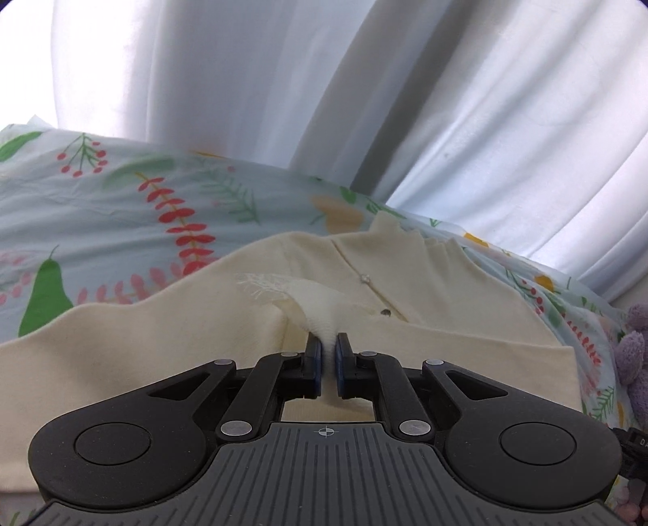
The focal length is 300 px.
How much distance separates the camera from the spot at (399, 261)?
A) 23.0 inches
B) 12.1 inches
B

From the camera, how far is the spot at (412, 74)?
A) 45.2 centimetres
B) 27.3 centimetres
B

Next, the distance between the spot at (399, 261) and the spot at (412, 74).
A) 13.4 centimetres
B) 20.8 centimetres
B

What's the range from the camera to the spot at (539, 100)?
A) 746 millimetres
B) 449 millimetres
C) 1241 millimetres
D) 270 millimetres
D

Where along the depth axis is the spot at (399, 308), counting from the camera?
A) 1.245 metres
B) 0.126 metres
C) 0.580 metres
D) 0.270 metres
D

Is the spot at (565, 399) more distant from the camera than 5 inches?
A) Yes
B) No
A

